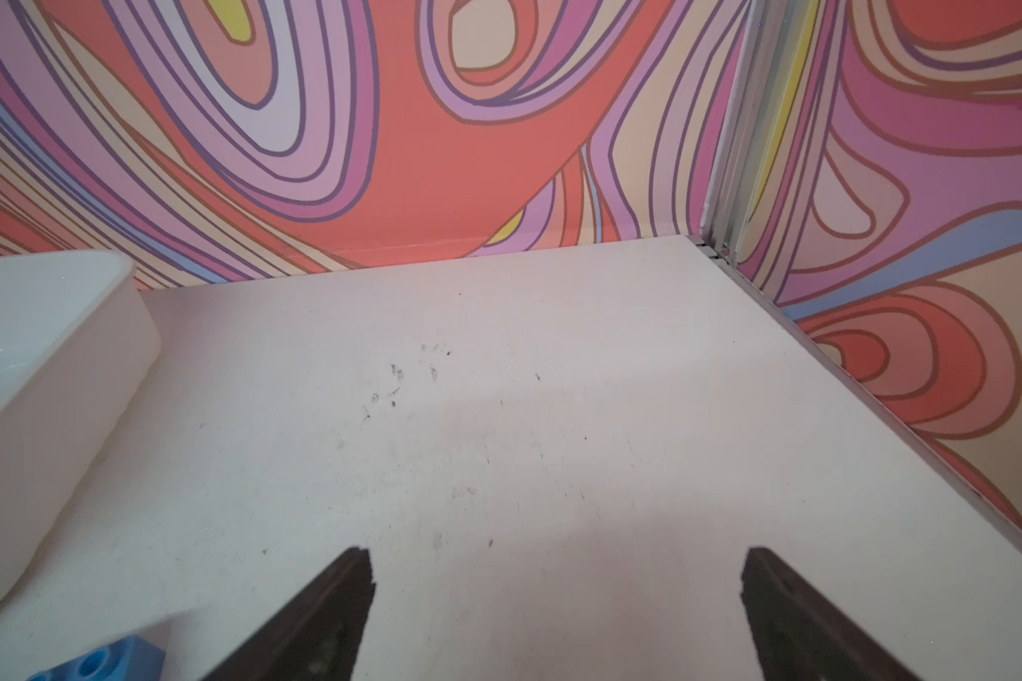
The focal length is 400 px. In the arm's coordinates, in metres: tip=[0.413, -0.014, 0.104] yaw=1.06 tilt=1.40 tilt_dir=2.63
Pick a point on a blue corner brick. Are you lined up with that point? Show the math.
Blue corner brick: at (81, 673)
Going straight down, the gripper lands: below the picture
Error right in the picture ≈ -0.165 m
Error up in the picture ≈ 0.005 m
Picture right, in the arm's axes = (cos(yaw), sin(yaw)) = (cos(1.06), sin(1.06)) = (0.489, 0.872)
Picture up, in the arm's axes = (-sin(yaw), cos(yaw)) = (-0.872, 0.489)
Move = error right × picture right + error up × picture up = -0.165 × (0.489, 0.872) + 0.005 × (-0.872, 0.489) = (-0.085, -0.141) m
Target = tip + move = (0.413, -0.014) + (-0.085, -0.141) = (0.328, -0.155) m
Length of the move = √((-0.085)² + (-0.141)²) = 0.165 m
Lined up (within 0.02 m)? 0.165 ≥ 0.02, so no
